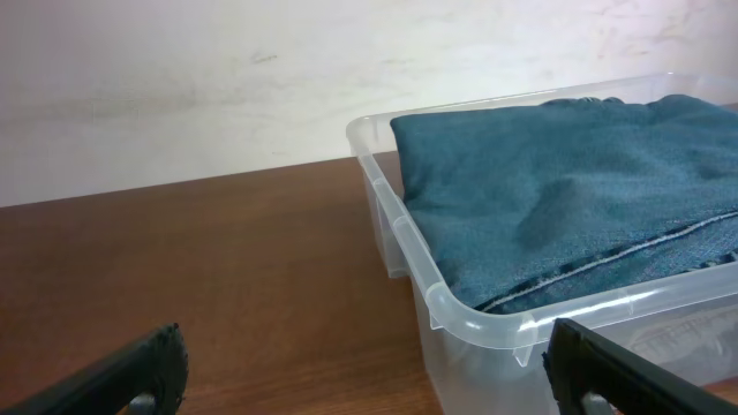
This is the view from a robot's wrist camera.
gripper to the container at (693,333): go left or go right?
right
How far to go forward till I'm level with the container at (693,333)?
79 millimeters
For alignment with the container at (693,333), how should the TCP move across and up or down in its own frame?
right by 174 millimeters; down by 76 millimeters
